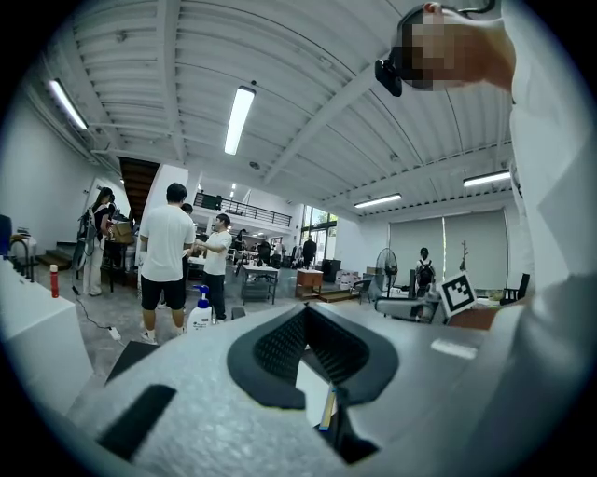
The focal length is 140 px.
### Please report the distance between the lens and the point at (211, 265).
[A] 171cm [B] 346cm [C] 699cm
A

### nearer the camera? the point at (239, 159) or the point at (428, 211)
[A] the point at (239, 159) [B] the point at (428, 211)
A

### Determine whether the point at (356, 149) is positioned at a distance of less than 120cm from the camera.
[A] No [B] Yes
A

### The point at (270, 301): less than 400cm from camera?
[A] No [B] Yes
B

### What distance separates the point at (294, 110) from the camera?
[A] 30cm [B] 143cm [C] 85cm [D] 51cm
B

